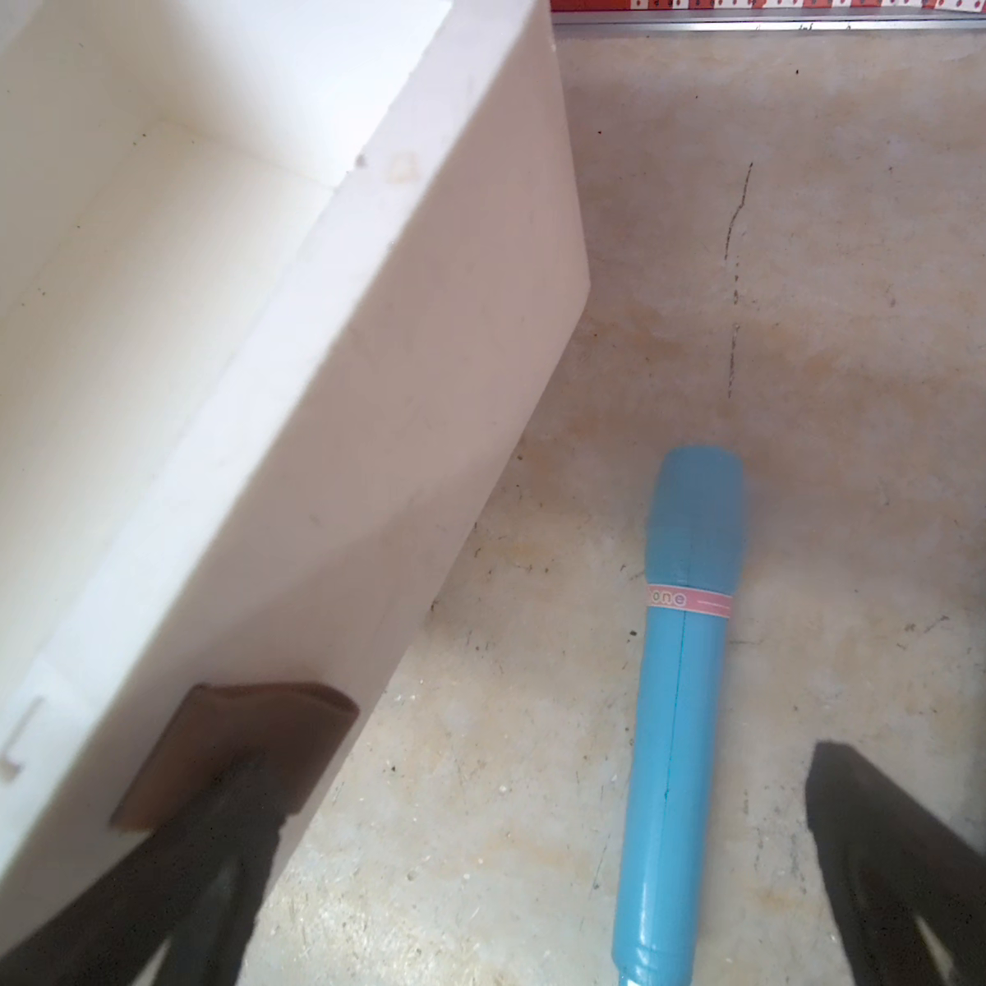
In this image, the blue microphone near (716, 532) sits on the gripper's right.
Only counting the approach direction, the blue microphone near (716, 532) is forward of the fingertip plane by 15.0 centimetres.
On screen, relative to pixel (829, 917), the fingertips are higher.
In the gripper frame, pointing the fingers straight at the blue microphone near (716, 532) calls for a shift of 7.8 centimetres to the right and 4.0 centimetres down.
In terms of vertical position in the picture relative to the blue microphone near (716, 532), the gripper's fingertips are further down.
